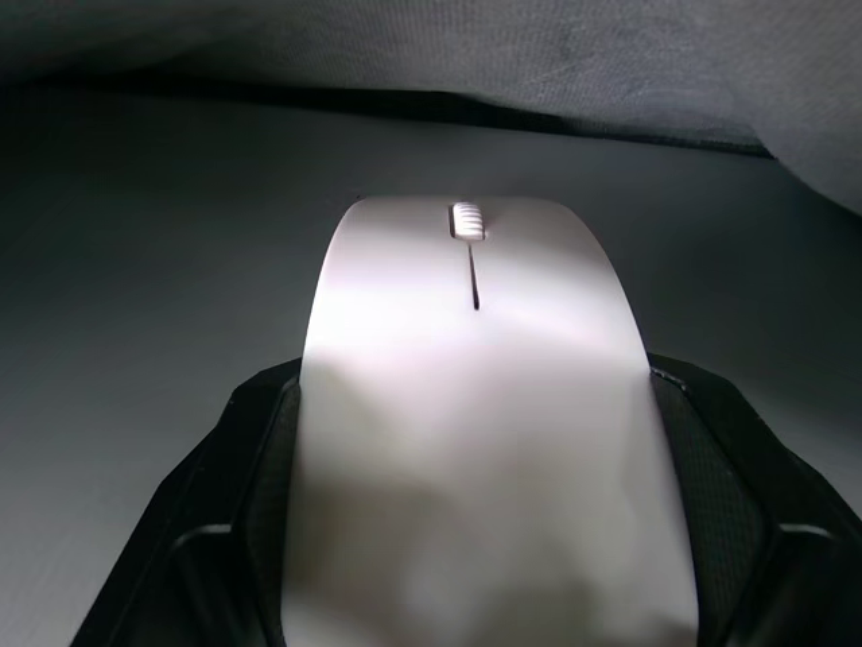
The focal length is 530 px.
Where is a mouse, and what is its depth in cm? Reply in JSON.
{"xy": [486, 492], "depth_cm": 7.2}
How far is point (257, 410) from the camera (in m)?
0.074
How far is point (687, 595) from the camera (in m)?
0.068
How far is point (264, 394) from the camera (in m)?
0.078
